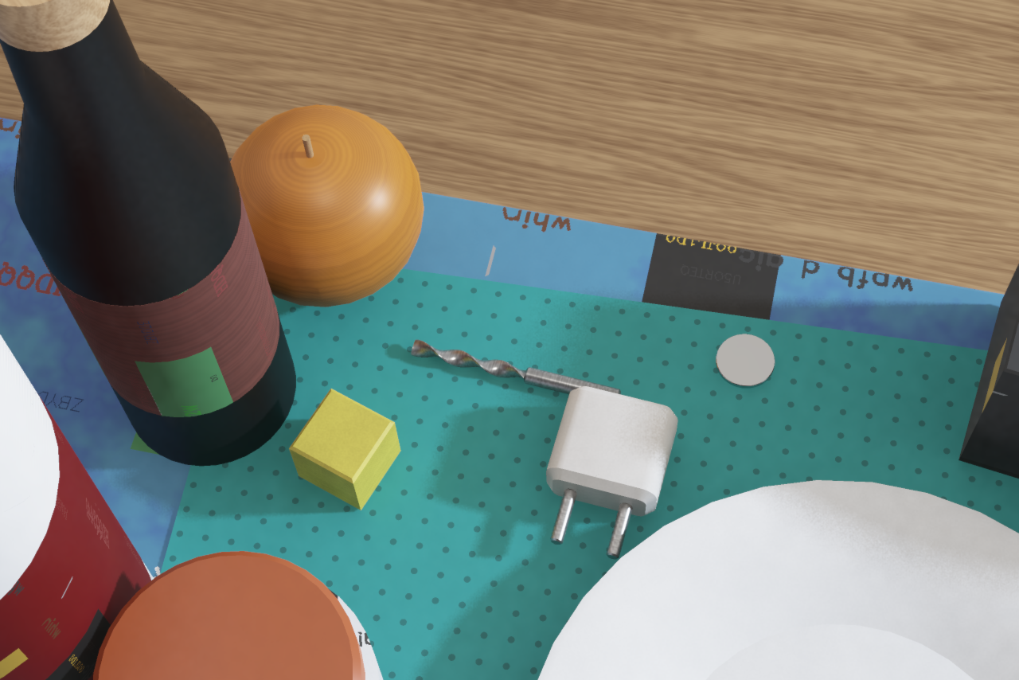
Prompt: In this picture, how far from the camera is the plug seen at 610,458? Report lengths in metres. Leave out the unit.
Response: 0.571

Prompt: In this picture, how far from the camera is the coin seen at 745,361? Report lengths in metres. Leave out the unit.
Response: 0.606

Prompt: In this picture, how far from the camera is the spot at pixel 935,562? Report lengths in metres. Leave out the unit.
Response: 0.558

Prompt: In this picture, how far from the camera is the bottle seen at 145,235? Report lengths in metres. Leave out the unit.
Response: 0.469

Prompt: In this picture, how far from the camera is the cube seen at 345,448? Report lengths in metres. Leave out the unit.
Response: 0.570

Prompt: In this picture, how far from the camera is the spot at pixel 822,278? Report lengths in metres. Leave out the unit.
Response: 0.623

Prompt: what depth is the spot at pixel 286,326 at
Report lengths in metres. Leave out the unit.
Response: 0.620

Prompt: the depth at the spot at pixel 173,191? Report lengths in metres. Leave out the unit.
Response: 0.467

